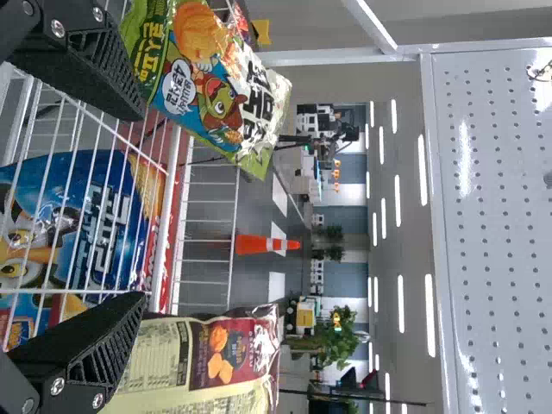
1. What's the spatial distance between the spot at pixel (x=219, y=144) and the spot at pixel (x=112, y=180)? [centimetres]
13.7cm
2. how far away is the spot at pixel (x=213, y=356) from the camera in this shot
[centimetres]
33.1cm
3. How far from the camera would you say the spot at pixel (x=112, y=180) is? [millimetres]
411mm
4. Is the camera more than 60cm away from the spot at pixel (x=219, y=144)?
No
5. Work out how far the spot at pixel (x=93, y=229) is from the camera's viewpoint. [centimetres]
39.7cm
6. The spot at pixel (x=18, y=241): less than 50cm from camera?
Yes
